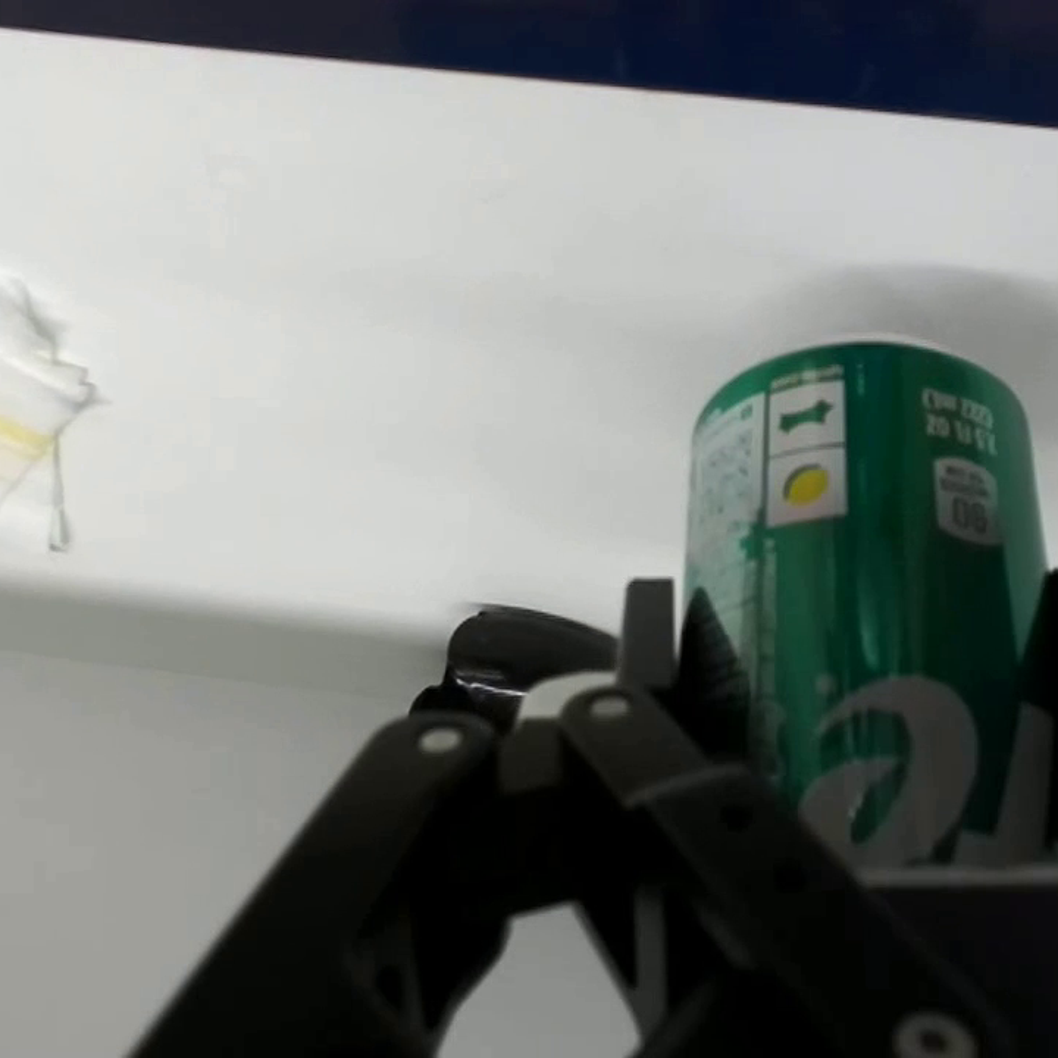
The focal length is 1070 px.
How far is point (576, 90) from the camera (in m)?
0.181
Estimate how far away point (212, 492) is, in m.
0.320
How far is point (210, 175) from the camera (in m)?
0.209
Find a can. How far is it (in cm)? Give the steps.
Pixel: (870, 588)
Edge pixels: (684, 593), (1035, 610)
Apparent size = √((1035 - 684)² + (610 - 593)²) = 351 px
Actual size ≈ 4.9 cm
Depth = focal length · actual size / apparent size = 1070 · 4.9 / 351 = 14.9 cm
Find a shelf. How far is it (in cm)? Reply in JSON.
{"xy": [379, 366], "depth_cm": 25.5}
